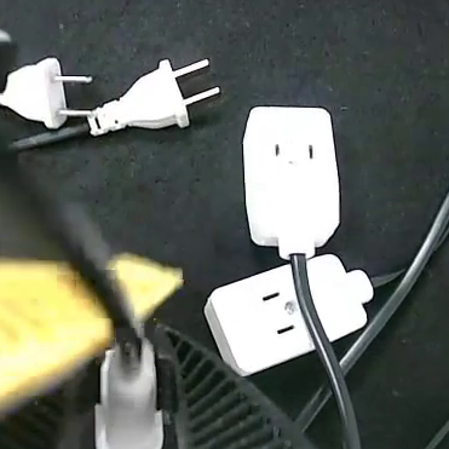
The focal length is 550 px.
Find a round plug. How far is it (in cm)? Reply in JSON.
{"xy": [36, 92], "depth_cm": 21.2}
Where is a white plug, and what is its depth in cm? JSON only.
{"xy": [124, 413], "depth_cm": 11.9}
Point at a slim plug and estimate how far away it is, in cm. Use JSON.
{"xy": [145, 104], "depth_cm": 21.5}
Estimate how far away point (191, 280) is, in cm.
20.8
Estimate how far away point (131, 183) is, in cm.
21.8
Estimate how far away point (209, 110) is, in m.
0.22
